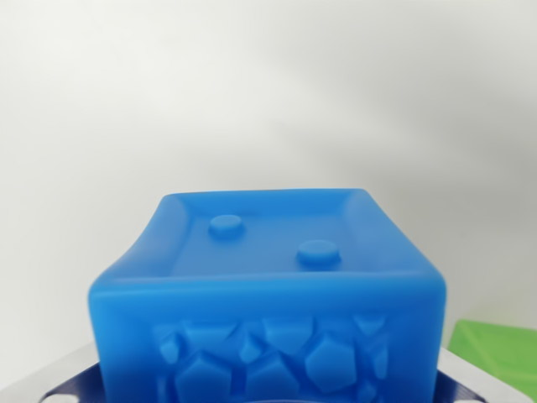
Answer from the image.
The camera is 24.6 cm above the work surface.
